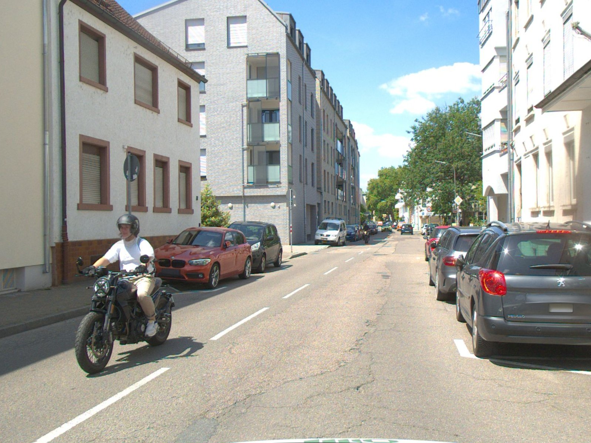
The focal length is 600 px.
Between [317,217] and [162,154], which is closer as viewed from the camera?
[162,154]

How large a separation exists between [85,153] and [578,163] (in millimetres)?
12930

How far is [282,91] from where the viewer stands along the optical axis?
40547mm

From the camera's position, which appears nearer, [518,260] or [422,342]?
[518,260]

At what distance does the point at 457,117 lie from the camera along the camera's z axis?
76.6 m

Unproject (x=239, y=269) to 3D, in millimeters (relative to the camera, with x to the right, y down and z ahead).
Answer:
(-1593, 1292, 17042)

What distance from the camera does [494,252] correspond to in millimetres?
6461

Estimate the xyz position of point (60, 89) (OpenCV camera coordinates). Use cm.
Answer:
(-562, -302, 1453)

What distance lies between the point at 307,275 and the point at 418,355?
10.7 metres

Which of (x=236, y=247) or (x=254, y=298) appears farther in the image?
(x=236, y=247)

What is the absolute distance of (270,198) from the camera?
40.9m

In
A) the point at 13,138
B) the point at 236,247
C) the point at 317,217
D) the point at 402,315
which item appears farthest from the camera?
the point at 317,217

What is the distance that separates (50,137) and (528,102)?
16.2m

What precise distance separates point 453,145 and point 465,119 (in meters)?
4.19

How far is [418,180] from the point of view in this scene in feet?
260

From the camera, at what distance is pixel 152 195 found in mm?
19553

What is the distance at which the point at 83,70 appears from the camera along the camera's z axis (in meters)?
15.8

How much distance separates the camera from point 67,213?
14.7 metres

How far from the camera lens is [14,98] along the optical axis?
42.7 ft

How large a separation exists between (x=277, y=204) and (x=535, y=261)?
114 feet

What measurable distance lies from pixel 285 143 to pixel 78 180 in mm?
26102

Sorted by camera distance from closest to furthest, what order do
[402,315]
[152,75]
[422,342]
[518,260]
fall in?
1. [518,260]
2. [422,342]
3. [402,315]
4. [152,75]

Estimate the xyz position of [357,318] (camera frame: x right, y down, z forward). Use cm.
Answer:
(95, 141, 909)
